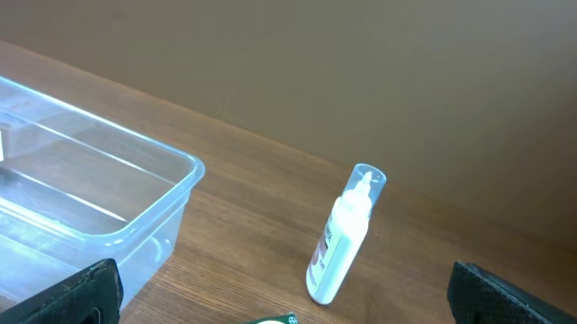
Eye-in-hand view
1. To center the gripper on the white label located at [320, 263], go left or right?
right
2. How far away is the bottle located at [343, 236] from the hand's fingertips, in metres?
around 0.211 m
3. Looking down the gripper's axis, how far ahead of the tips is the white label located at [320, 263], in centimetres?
around 18.0 cm
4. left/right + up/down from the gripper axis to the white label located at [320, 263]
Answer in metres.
right: 0.023 m and down: 0.160 m
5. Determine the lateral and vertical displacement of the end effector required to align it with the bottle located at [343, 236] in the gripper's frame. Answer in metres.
right: 0.041 m and down: 0.120 m
